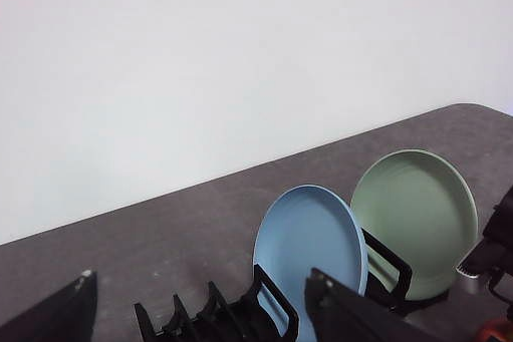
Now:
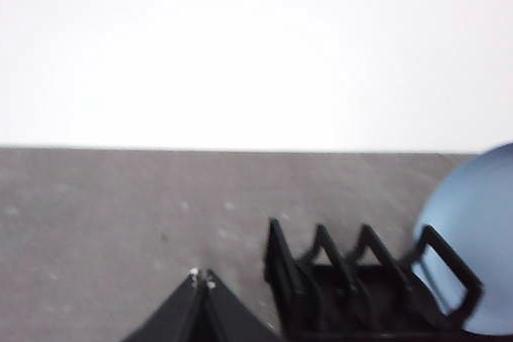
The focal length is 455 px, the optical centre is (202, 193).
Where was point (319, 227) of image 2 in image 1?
[175, 297]
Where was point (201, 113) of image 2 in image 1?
[59, 193]
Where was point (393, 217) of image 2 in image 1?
[242, 243]
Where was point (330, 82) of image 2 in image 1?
[165, 133]
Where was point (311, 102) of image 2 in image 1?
[155, 154]
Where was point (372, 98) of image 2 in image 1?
[205, 135]
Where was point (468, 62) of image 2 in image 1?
[270, 86]
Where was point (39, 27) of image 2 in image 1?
out of view
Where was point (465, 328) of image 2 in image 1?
out of view
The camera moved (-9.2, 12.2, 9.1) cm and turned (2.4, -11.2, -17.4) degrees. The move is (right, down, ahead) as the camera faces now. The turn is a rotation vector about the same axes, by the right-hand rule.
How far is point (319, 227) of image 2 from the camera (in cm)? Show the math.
In image 1: (175, 297)
Lens distortion: small
Without the rotation = (175, 297) rotated by (-2.4, 11.2, 17.4) degrees = (230, 318)
Parallax in y = 318 - 227 = 91 px
Pixels from centre = 318 - 193 = 125 px
Depth = (focal length * move down - pixels from centre * move ahead) / parallax = (455 * 12.2 - 125 * 9.1) / 91 = (5551 - 1137.5) / 91 = 4413.5 / 91 = 48.5 cm
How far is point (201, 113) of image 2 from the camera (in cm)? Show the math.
In image 1: (59, 193)
Lens distortion: small
Without the rotation = (59, 193) rotated by (-2.4, 11.2, 17.4) degrees = (154, 184)
Parallax in y = 184 - 113 = 71 px
Pixels from centre = 184 - 193 = -9 px
Depth = (focal length * move down - pixels from centre * move ahead) / parallax = (455 * 12.2 - (-9) * 9.1) / 71 = (5551 - (-81.9)) / 71 = 5632.9 / 71 = 79.3 cm
